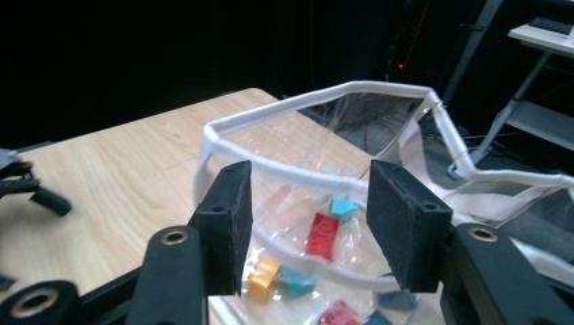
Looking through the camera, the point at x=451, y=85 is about 190.9 centimeters away.
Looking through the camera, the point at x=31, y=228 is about 34.0 centimeters away.
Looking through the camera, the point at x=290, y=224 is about 38.9 centimeters away.
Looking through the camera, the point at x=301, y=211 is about 40.6 centimeters away.
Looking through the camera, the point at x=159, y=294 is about 5.1 centimeters away.
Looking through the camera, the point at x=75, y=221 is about 35.5 centimeters away.
